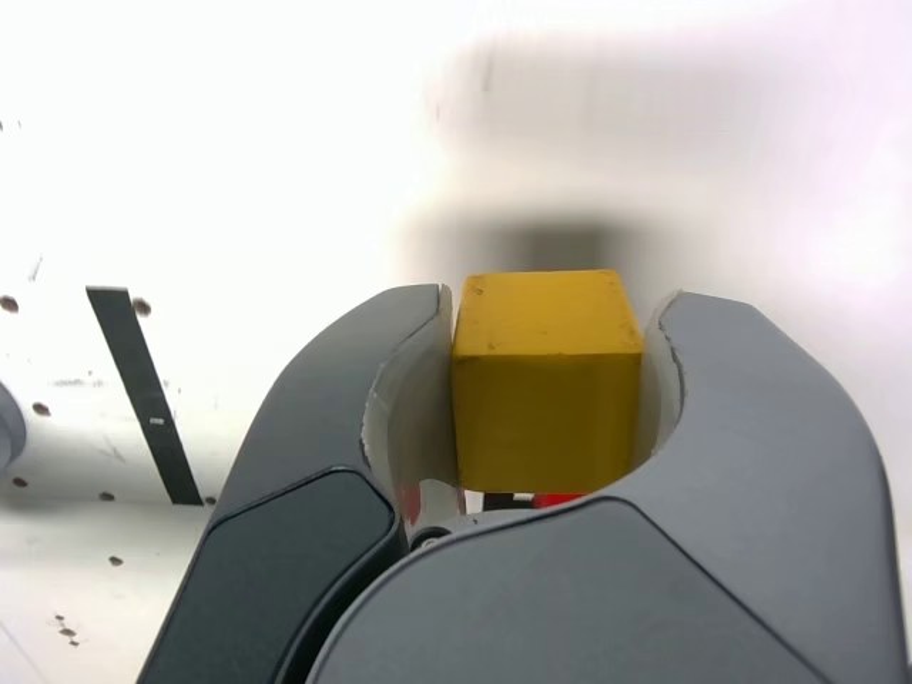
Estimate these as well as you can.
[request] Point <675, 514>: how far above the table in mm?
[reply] 180 millimetres
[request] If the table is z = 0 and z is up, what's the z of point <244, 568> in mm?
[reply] 182 millimetres
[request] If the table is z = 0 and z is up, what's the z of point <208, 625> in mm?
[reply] 189 millimetres
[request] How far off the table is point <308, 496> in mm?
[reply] 172 millimetres
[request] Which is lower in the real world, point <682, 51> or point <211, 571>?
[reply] Point <682, 51>
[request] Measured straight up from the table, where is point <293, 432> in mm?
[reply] 161 millimetres
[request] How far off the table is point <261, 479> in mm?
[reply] 169 millimetres
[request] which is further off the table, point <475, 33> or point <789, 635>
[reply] Point <789, 635>
